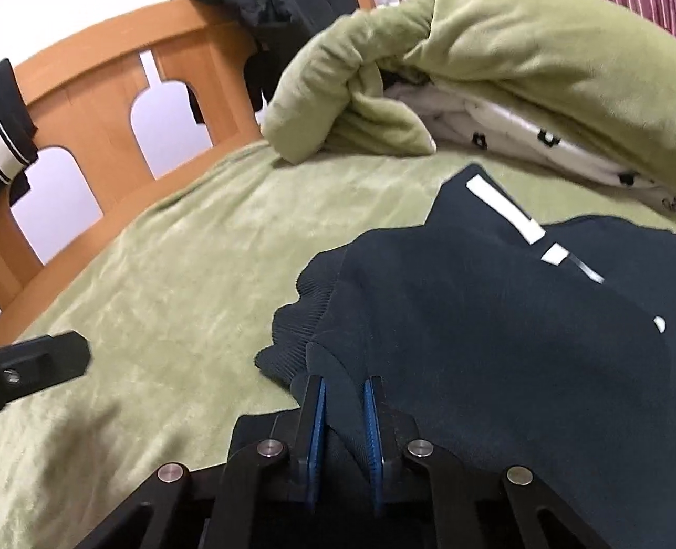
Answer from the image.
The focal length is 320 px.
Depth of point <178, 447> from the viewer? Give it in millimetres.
158 millimetres.
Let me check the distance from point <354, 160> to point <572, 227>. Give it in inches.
12.6 inches.
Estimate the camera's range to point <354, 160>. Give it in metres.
0.458 metres.
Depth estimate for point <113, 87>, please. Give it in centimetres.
37.6 centimetres.
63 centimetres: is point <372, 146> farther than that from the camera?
No.
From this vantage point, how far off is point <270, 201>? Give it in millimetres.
400 millimetres.
